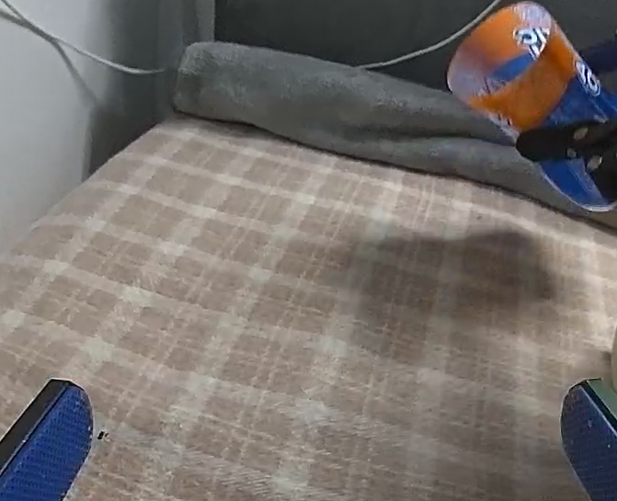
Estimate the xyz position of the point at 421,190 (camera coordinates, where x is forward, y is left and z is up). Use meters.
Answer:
(0.376, -0.076, 0.040)

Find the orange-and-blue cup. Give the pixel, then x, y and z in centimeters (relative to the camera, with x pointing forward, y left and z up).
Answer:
(522, 88), at (24.0, -9.9, 7.4)

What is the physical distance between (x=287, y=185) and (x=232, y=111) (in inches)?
3.12

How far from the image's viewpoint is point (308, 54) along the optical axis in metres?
0.428

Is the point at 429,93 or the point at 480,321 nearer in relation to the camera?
the point at 480,321

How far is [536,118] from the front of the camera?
0.817ft

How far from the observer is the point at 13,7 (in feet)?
0.905

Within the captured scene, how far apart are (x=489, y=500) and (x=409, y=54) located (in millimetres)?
318

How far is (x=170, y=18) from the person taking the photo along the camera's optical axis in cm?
44.3

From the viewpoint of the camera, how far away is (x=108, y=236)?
297 mm

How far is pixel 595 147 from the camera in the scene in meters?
0.221

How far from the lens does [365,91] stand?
0.382 metres

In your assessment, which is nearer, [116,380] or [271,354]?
[116,380]

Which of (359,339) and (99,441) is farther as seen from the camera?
(359,339)

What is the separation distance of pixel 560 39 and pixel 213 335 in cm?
21.5

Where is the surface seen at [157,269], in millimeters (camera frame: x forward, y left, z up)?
(284, 77, -10)

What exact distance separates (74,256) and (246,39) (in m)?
0.241

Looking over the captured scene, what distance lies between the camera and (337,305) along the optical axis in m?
0.282
